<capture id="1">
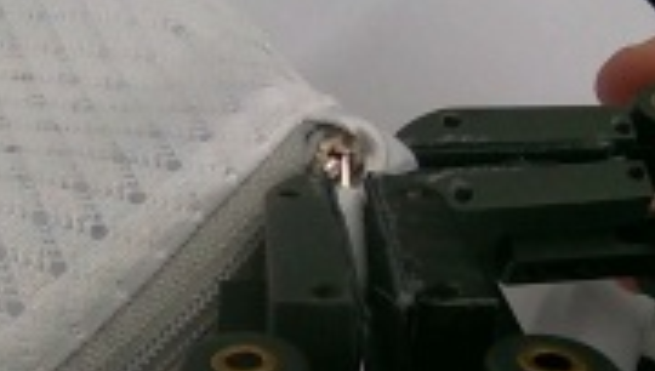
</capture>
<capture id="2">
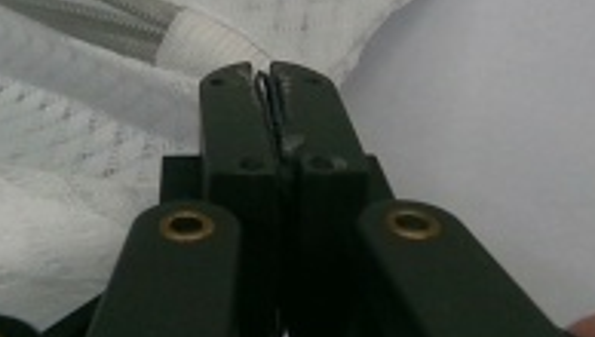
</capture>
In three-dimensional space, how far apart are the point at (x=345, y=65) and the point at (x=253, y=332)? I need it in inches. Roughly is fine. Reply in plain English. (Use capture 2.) Somewhere around 4 in.
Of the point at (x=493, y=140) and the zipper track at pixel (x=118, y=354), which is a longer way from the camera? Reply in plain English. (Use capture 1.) Farther: the point at (x=493, y=140)
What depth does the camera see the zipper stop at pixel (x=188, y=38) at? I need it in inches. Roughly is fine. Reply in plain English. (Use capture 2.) I'd say 6 in.
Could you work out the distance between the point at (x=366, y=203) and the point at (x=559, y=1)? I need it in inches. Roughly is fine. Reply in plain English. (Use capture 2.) I'd say 6 in.
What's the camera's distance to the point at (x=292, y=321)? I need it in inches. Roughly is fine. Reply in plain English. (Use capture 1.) 3 in, roughly.
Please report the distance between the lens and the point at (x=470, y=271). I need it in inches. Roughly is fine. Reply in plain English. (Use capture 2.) Roughly 3 in.
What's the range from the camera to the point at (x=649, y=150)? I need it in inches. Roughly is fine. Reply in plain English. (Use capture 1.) Somewhere near 6 in.
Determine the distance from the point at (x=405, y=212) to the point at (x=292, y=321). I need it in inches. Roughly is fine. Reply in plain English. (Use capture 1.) The distance is about 1 in.
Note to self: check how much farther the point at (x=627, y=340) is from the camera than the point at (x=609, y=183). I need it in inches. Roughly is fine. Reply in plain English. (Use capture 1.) By about 4 in.
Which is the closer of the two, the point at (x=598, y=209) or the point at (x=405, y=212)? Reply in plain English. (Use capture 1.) the point at (x=405, y=212)
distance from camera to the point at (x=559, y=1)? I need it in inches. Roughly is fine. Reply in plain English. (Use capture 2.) Estimated at 8 in.
